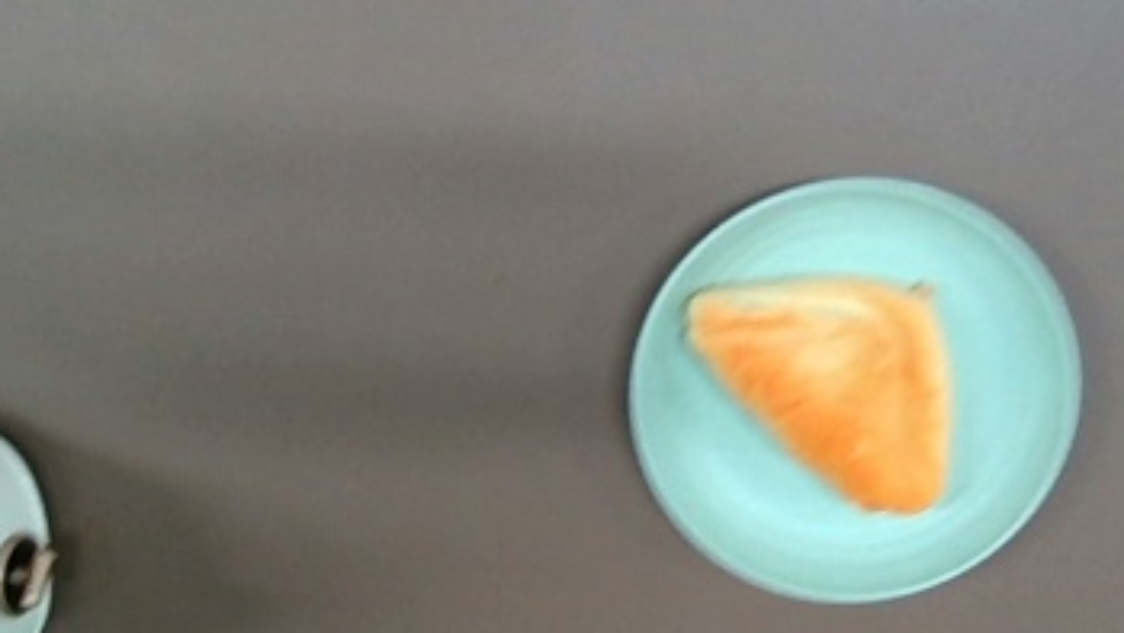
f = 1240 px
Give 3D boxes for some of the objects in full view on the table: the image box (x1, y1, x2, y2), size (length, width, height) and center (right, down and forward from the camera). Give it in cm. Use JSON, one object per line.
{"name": "light green plate", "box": [629, 177, 1082, 604], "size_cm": [20.3, 19.6, 1.6], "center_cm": [13.4, 3.7, 56.6]}

